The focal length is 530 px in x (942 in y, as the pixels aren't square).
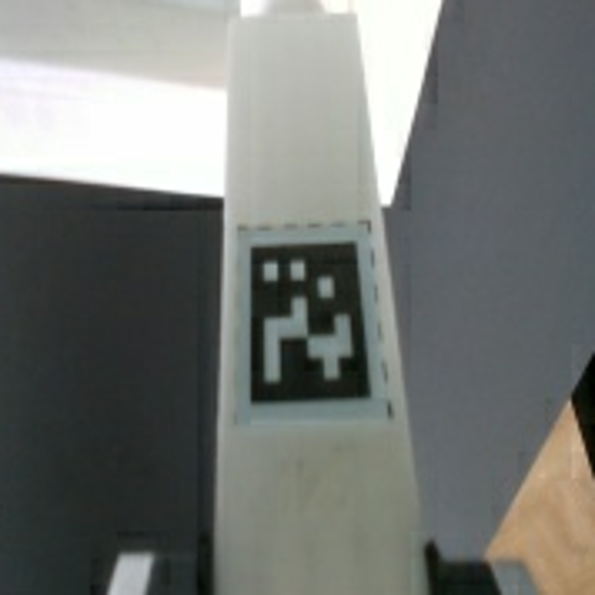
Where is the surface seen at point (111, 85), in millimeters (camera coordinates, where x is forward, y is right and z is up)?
(169, -60, 38)

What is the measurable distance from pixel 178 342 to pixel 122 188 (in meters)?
0.060

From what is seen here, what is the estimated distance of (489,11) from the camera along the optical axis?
0.205m

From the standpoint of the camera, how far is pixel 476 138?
0.231m

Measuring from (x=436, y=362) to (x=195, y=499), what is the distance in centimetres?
15.4

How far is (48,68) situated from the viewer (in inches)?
6.49

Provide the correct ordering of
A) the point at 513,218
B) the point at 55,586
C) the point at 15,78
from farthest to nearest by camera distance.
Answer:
the point at 55,586
the point at 513,218
the point at 15,78

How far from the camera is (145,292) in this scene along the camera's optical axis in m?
0.249

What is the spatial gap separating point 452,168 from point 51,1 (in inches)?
6.47

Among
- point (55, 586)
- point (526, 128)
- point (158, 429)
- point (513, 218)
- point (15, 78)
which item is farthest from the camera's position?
point (55, 586)

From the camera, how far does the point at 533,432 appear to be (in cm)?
33.7

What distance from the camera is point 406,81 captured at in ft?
0.587

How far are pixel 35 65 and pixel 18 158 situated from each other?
2.0cm

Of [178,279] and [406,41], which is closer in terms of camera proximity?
[406,41]

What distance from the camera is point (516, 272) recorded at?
270mm

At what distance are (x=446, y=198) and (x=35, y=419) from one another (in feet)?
0.724

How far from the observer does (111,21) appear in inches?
6.98

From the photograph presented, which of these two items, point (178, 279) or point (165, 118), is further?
point (178, 279)

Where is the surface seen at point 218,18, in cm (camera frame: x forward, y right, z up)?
(19.2, -2.9, 5.7)

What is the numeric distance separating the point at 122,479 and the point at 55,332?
7.9 cm

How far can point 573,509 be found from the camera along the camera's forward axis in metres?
1.862

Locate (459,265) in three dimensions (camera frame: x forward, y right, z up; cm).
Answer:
(26.4, 8.0, 0.9)
